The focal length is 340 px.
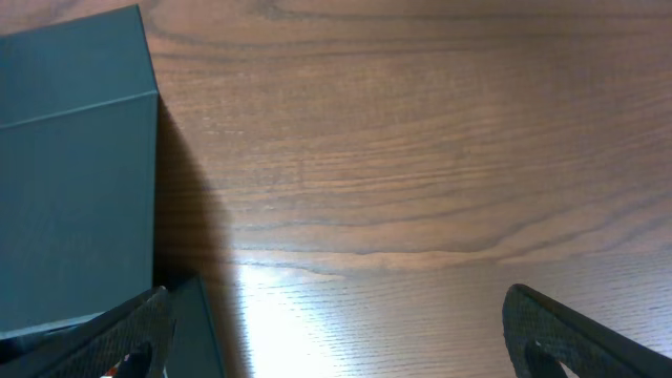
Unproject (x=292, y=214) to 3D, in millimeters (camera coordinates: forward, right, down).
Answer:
(305, -36, 24)

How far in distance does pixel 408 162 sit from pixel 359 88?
77mm

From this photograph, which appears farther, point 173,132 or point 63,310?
point 173,132

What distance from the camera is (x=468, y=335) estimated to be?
1.017 feet

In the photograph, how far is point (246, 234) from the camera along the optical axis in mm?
307

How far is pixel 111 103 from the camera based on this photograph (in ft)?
0.99

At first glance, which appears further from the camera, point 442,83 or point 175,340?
point 442,83

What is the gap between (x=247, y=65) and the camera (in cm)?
29.7

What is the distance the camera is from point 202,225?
0.31 metres

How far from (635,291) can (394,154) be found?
251 mm

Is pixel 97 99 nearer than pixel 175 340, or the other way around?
pixel 175 340

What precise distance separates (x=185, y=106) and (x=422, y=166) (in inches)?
8.50

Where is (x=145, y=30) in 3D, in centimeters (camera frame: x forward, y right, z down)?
(29.6, -16.5, -13.7)

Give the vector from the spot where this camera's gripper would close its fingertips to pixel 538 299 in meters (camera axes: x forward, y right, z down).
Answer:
(-0.014, 0.049, -0.008)

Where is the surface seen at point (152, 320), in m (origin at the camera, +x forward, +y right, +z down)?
(0.085, -0.045, 0.034)

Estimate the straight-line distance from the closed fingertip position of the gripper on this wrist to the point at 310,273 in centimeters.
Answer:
21.9

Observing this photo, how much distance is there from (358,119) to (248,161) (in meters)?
0.10

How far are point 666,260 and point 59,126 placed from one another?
1.815ft

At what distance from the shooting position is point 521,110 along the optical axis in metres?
0.29

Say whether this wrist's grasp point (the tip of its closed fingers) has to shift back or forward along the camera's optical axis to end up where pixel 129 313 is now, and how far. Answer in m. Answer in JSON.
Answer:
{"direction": "back", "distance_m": 0.019}

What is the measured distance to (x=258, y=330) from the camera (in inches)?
12.33

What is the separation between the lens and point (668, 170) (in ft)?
0.97

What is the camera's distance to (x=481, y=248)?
0.30m

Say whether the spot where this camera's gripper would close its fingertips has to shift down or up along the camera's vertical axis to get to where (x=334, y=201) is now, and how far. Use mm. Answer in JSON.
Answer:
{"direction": "up", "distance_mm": 23}

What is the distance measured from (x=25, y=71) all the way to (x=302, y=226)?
28.2 centimetres
